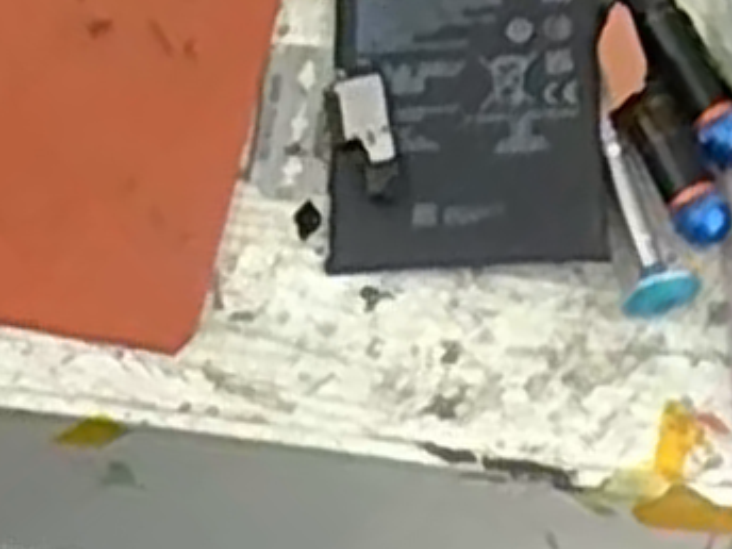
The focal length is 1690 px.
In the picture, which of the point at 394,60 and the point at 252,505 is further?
the point at 252,505

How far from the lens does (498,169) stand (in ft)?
1.303

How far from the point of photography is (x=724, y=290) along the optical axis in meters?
0.395

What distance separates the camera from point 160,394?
0.385 meters

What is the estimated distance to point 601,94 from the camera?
1.313 feet

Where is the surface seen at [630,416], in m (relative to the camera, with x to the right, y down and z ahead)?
(0.060, 0.032, 0.383)

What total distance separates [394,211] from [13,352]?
9.3cm

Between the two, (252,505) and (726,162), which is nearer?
(726,162)

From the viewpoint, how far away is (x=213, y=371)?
38.7 centimetres

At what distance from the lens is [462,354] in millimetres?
390

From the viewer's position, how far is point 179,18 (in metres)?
0.421

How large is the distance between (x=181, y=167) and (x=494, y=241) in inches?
3.03

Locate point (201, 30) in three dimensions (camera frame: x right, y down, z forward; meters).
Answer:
(-0.041, -0.060, 0.421)

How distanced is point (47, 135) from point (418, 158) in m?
0.090

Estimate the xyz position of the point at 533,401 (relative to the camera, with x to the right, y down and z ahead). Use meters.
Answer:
(0.038, 0.029, 0.384)

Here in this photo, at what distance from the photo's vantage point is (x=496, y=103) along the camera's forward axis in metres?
0.404

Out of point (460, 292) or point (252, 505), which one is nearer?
point (460, 292)

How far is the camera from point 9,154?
41.0 cm

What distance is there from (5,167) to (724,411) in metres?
0.180

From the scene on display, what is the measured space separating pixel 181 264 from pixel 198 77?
51 mm

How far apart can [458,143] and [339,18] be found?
0.165 ft
